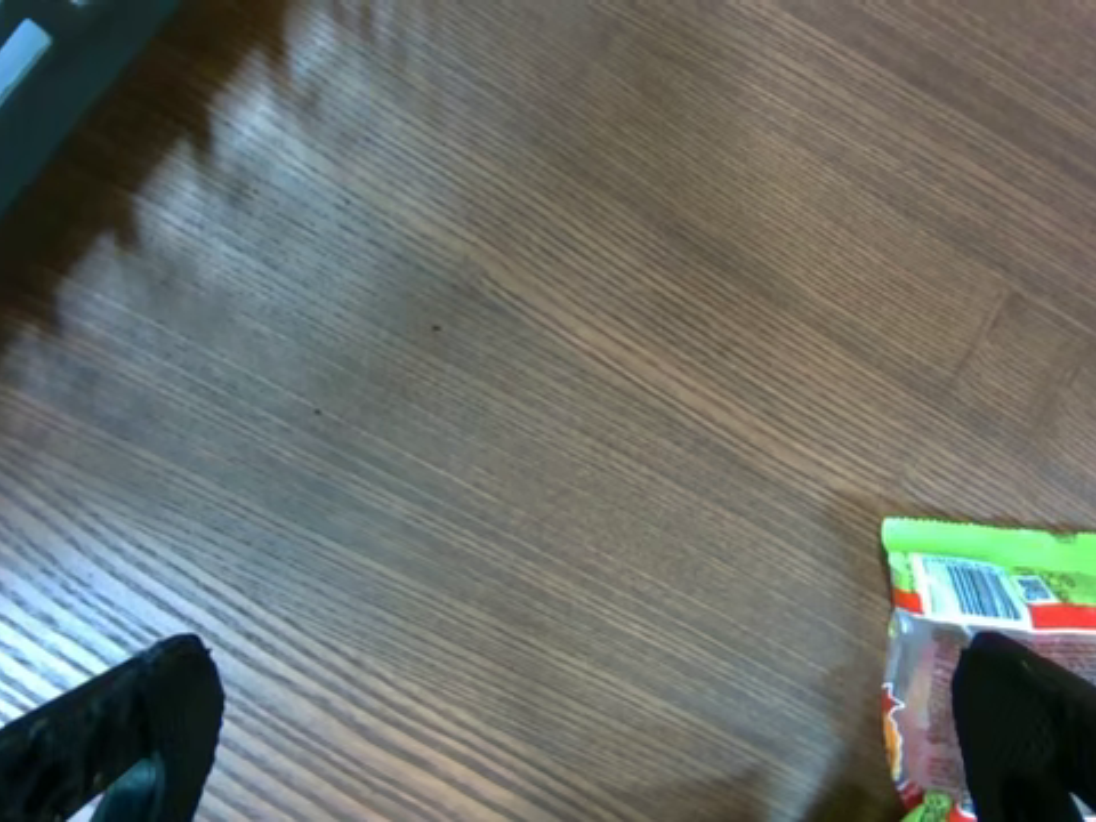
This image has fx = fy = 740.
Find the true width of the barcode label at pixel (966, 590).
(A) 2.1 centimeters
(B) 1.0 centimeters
(A) 2.1 centimeters
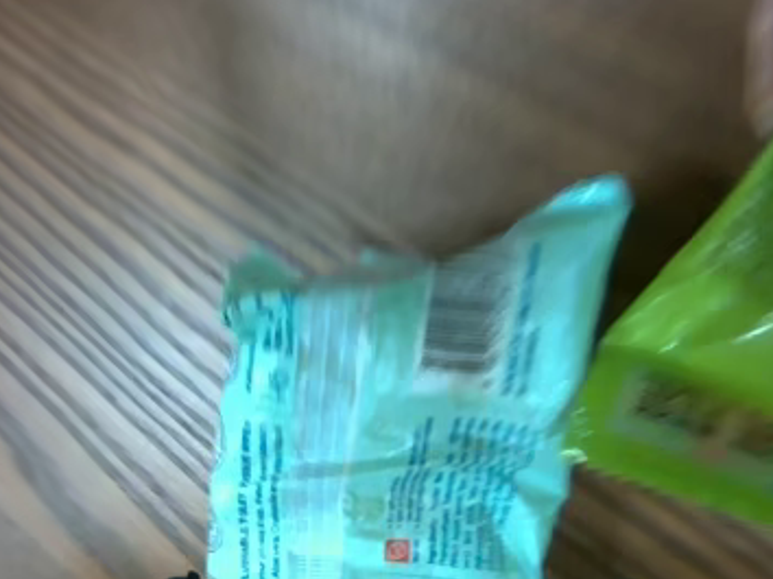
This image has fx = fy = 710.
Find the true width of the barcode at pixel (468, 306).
1.3 centimeters
